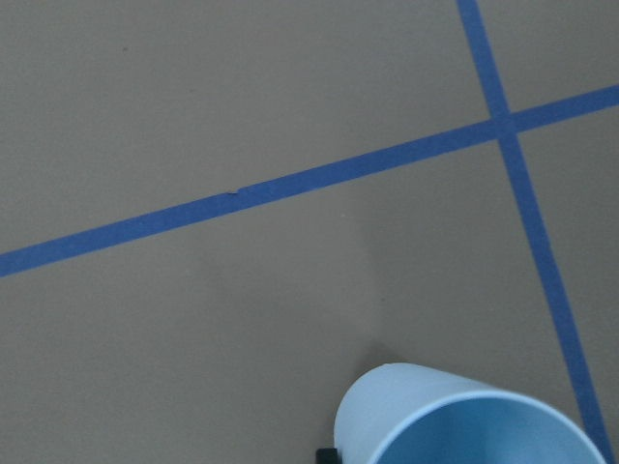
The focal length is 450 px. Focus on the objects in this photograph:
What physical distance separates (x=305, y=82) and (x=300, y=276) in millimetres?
101

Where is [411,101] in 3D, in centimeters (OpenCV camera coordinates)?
(5.4, -7.1, 23.9)

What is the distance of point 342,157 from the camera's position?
9.26 inches

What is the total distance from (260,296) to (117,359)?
0.08 metres

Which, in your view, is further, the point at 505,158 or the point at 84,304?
the point at 505,158

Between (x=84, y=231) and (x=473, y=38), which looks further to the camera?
(x=473, y=38)

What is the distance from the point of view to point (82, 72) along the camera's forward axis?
0.23 metres

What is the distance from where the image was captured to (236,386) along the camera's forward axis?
22.8cm

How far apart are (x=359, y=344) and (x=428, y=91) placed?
13.9cm

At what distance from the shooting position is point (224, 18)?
0.760ft

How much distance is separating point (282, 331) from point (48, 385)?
4.63 inches

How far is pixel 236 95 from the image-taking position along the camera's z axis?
0.23m

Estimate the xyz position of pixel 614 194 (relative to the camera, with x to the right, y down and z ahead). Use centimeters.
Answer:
(16.9, -2.2, 24.8)

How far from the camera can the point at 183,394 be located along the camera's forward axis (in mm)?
226

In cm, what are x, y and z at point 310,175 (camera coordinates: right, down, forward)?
(0.1, -3.0, 23.3)

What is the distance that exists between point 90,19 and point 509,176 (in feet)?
0.76

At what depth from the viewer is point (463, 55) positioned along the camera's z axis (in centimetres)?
24.2

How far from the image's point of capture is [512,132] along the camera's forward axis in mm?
244

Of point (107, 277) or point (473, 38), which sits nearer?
point (107, 277)

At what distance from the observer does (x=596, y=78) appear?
0.816ft

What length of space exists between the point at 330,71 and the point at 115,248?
0.469ft
